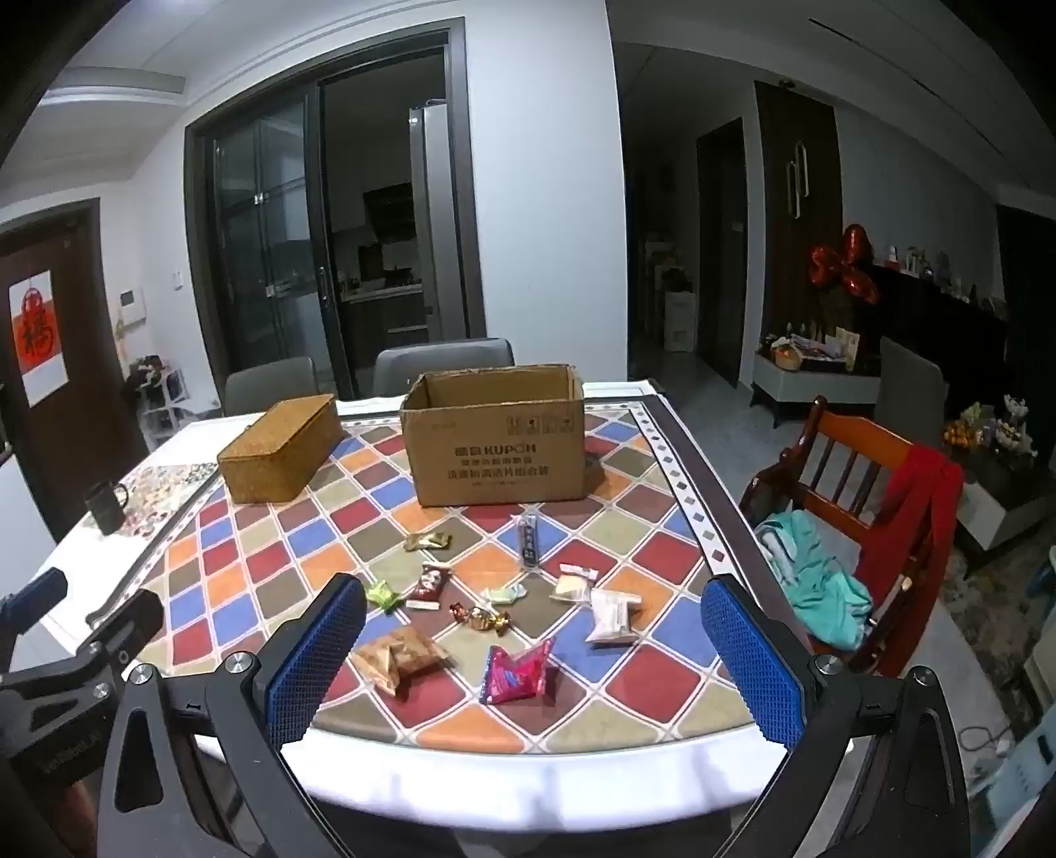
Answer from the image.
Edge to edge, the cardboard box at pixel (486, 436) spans 22.6cm.
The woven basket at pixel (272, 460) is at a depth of 55.5cm.
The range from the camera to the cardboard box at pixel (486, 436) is 50.3cm.
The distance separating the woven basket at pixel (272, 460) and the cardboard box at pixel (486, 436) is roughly 36.2cm.
